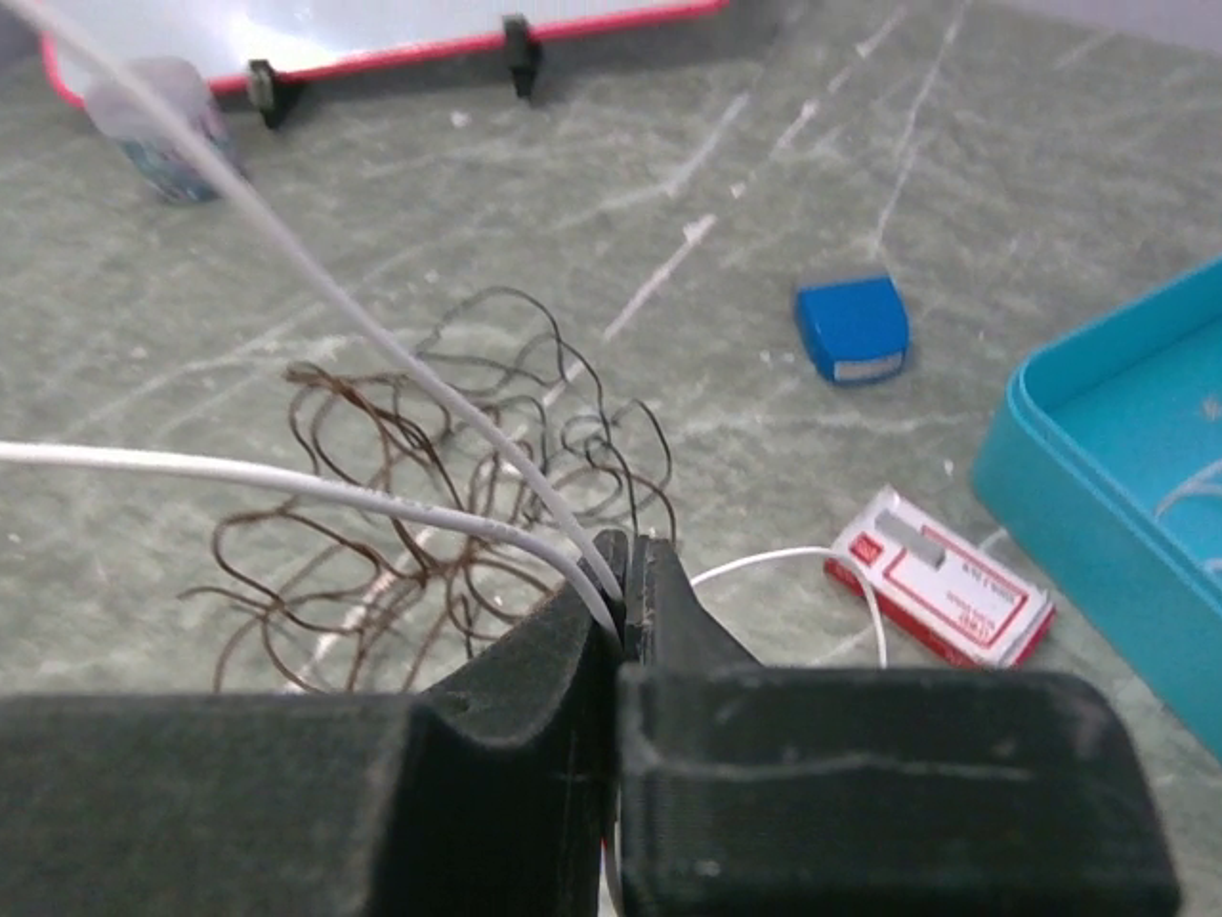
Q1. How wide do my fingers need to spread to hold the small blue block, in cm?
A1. 4.4 cm

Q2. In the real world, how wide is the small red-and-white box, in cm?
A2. 3.9 cm

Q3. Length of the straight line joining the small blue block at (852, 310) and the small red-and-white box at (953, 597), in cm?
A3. 13.3 cm

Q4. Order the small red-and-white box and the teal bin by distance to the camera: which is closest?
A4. the small red-and-white box

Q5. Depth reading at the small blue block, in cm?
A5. 35.6 cm

